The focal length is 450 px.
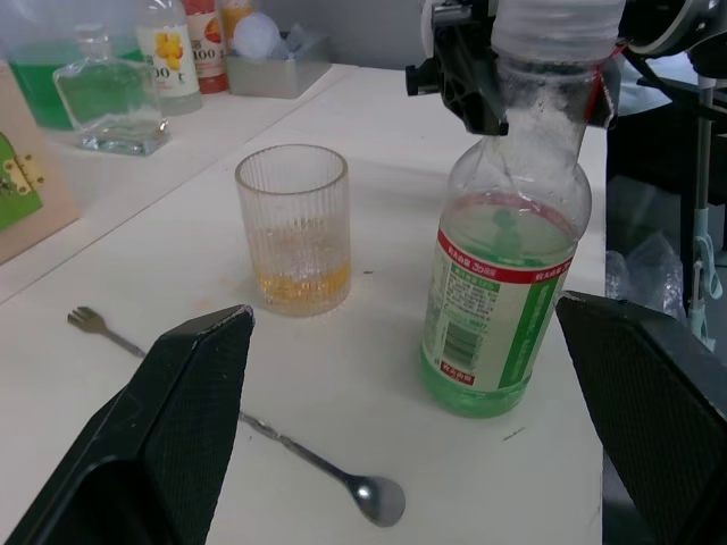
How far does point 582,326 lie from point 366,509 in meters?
0.157

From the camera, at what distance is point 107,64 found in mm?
452

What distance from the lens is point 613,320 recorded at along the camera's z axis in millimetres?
78

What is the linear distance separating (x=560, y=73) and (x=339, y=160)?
15.7 centimetres

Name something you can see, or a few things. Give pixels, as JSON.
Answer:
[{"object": "glass", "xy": [292, 227]}]

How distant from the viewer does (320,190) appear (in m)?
0.250

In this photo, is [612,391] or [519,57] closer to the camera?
[612,391]

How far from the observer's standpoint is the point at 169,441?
62mm

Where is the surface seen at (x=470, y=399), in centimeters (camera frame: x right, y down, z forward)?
(5.7, 6.7, 23.4)

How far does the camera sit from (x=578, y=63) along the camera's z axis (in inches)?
5.75

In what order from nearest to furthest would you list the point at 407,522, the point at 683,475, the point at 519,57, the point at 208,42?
the point at 683,475
the point at 519,57
the point at 407,522
the point at 208,42

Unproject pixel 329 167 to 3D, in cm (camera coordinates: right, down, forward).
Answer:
(-2.1, -6.8, 29.1)

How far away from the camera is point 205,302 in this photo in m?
0.317

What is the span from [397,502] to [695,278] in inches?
48.41

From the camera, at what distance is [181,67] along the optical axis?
55.5cm

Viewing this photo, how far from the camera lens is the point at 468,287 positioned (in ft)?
0.650

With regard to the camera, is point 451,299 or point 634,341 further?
point 451,299
